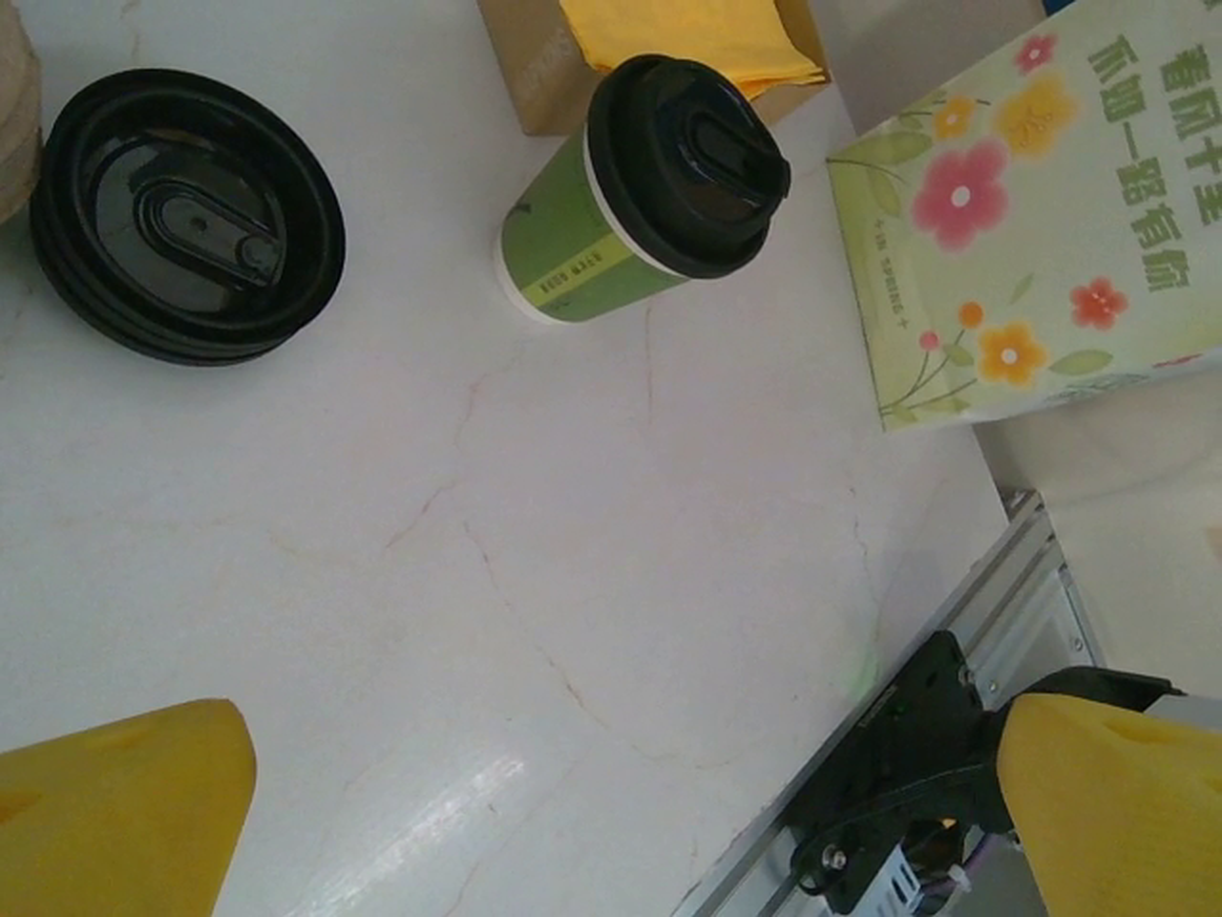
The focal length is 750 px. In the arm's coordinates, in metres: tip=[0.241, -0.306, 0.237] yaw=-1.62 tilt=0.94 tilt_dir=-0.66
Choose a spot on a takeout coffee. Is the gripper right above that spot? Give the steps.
Takeout coffee: pixel (650, 182)
Spot straight below the gripper: (240, 696)
Gap right in the image ~ 0.089 m
Gap up in the image ~ 0.174 m
Image right, in the arm's axes = (cos(yaw), sin(yaw)) = (cos(-1.62), sin(-1.62)) = (-0.049, -0.999)
Image up, in the arm's axes = (-sin(yaw), cos(yaw)) = (0.999, -0.049)
Move = gap right * image right + gap up * image up = 0.089 * (-0.049, -0.999) + 0.174 * (0.999, -0.049) = (0.169, -0.097) m
New position = tip + move = (0.241, -0.306) + (0.169, -0.097) = (0.410, -0.403) m
Length of the move = sqrt(0.169**2 + (-0.097)**2) = 0.195 m
Lined up (within 0.02 m)? 0.195 >= 0.02, so no
